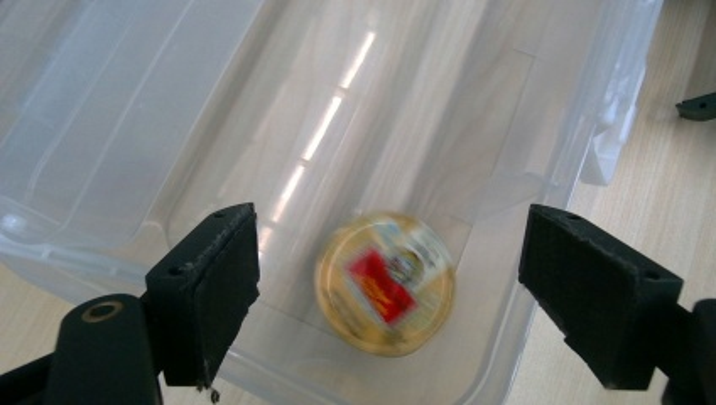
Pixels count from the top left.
What's the distance from my viewpoint to the round yellow container at (385, 282) in centimeters? Tell me briefly. Maybe 18.9 cm.
Camera distance of pixel (461, 120) in centimeters? Tell me briefly. Close to 23.7 cm.
Pixel (100, 232) is how far from the camera in centimeters? Answer in a sentence. It's 23.0 cm away.
What is the direct line distance between pixel (370, 145) and the round yellow container at (385, 282) in centimeters? Tell me briefly. Around 9.0 cm.
Along the viewing direction, how far away is pixel (667, 70) in centimeters? Tell me briefly. 23.8 cm, roughly.
